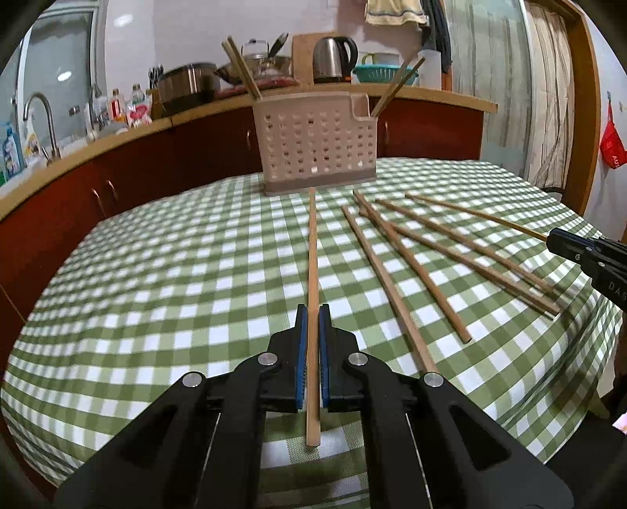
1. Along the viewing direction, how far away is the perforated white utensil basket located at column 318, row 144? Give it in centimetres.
31.6
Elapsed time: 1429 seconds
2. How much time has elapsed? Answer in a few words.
1429 seconds
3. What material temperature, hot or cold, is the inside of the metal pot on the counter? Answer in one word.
Unknown
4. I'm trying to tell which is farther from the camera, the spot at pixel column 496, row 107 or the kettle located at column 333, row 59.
kettle located at column 333, row 59
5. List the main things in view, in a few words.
Chopsticks, perforated holder, checkered tablecloth, gripper, pots, kettle, faucet
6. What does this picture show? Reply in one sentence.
A black gripper holds a wooden stick over a green-and-white checkered table with more sticks and a perforated holder, in a kitchen.
